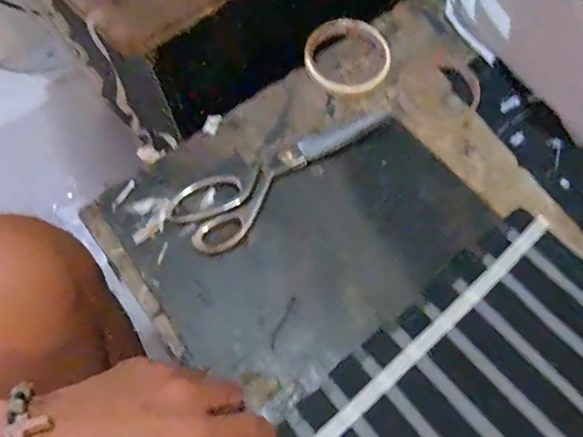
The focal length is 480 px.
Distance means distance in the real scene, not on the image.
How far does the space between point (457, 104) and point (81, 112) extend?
85.7cm

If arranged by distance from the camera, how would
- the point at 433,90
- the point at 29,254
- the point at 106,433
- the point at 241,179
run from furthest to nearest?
the point at 433,90, the point at 241,179, the point at 29,254, the point at 106,433

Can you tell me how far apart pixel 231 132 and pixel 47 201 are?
2.611 ft

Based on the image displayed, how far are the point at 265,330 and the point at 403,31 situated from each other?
0.356 meters

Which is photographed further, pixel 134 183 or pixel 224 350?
pixel 134 183

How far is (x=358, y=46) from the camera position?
0.516m

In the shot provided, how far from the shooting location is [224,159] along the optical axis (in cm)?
46.6

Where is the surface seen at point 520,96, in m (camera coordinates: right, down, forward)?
(0.237, -0.126, 0.493)

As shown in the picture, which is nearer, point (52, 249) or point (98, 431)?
point (98, 431)

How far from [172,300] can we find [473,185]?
29.7 centimetres

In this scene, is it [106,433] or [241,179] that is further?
[241,179]

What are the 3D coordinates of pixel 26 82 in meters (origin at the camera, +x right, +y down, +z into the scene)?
(-0.550, -0.282, 1.014)

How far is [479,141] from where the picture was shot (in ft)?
1.563

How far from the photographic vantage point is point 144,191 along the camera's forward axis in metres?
0.456

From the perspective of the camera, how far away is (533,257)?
0.440m

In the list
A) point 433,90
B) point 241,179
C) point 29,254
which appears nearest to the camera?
point 29,254

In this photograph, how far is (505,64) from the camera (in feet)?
1.652

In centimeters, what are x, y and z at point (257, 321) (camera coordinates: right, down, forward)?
(-2.9, 8.6, 40.1)

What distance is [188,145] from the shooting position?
1.557ft

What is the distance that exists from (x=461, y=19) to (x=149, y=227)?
39.0 centimetres

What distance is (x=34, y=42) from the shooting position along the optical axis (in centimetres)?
95.9

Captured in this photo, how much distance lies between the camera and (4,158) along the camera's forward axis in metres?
1.026
